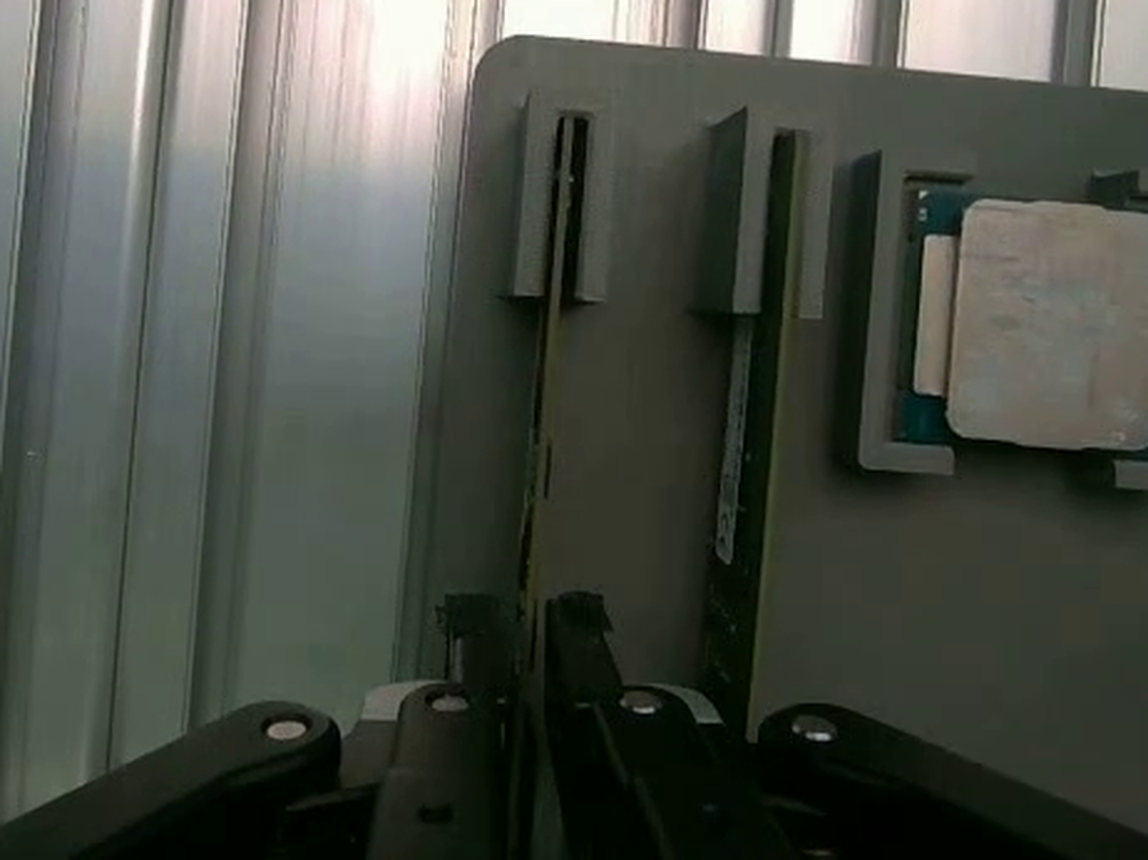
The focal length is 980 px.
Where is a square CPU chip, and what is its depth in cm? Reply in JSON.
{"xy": [1059, 326], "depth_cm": 17.2}
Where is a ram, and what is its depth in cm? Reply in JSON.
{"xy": [542, 364], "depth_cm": 16.4}
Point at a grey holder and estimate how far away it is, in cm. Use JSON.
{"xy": [664, 533], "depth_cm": 18.2}
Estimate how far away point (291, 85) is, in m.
0.189
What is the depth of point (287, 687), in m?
0.186
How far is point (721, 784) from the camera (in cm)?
8.6
